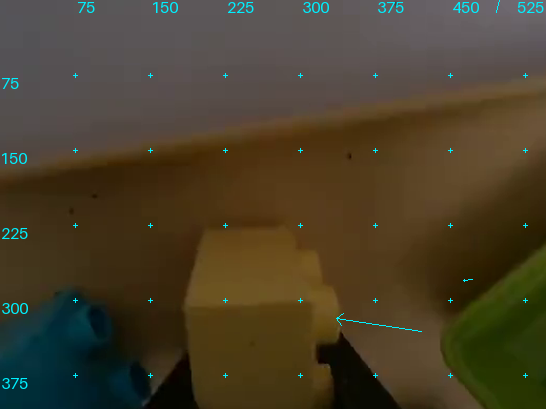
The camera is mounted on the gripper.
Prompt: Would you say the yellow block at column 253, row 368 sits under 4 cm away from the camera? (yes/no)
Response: no

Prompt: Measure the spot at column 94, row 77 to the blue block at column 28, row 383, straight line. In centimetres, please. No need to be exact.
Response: 6

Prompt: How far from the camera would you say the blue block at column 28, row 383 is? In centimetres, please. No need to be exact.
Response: 8

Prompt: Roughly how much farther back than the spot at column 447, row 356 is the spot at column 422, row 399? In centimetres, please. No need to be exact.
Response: 2

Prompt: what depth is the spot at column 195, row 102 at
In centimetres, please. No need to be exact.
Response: 9

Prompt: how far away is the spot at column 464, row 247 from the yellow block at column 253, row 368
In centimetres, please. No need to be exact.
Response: 6

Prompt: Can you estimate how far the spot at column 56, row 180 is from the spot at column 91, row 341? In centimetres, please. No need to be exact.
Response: 3

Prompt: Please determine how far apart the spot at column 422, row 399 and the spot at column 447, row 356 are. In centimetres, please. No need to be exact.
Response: 3

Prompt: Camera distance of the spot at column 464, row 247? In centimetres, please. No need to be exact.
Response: 10

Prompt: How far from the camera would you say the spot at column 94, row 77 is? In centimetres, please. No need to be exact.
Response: 9

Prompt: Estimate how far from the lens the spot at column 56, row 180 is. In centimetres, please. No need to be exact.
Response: 9

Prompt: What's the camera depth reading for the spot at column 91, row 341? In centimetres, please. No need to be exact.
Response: 8

